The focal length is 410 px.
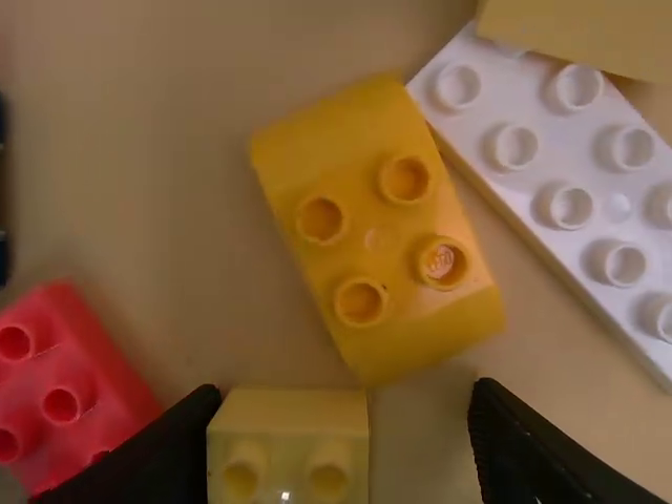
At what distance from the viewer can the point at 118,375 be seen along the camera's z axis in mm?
94

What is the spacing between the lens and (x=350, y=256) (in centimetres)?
7.7

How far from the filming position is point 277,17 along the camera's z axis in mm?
91

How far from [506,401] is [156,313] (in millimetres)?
81

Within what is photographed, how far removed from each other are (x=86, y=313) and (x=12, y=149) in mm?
43

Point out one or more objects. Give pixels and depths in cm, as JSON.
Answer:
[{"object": "curved yellow block", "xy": [373, 225], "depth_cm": 7.7}, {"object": "small yellow block", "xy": [289, 435], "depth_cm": 8.1}]

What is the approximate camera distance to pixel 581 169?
0.279ft

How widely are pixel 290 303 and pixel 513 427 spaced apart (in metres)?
0.054

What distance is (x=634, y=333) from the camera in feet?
0.294

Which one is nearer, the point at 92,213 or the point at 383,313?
the point at 383,313

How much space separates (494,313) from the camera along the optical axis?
0.265 feet

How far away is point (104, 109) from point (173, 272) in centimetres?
4.1

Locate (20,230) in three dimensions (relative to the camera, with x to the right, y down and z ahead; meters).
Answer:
(-0.079, -0.006, 0.098)

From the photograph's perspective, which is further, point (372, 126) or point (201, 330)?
point (201, 330)

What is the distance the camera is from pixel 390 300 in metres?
0.078

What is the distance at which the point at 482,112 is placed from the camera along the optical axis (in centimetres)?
8.5

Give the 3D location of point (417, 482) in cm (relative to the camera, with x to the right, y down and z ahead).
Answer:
(1.8, 5.7, 10.3)
